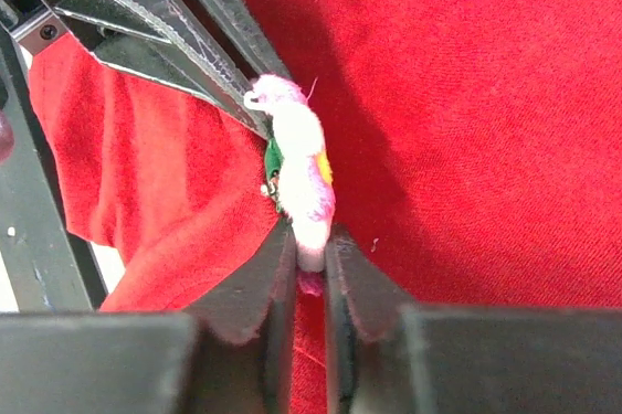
- lateral delta fingertips to the dark-red T-shirt at pixel (539, 76)
- Right 5.8 centimetres
- how much further does the gripper need to advance to be level with the dark-red T-shirt at pixel (539, 76)
- 1.4 centimetres
- The brooch at pixel (305, 165) closer than 1 centimetre to the fingertips?
- No
